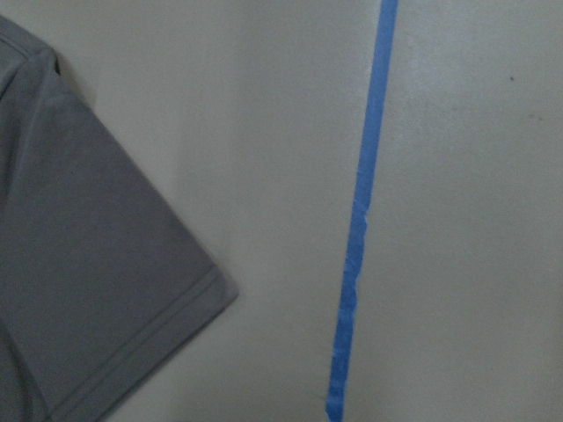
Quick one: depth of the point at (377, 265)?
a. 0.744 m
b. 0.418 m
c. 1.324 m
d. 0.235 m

d

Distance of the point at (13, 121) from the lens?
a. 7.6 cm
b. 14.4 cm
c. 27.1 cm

c

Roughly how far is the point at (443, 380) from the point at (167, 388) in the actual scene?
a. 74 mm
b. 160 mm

b

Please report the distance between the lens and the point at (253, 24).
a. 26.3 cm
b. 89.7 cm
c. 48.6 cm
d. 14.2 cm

a

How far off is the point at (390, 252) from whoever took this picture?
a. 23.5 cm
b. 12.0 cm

a

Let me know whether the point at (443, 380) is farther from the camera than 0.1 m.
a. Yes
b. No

a

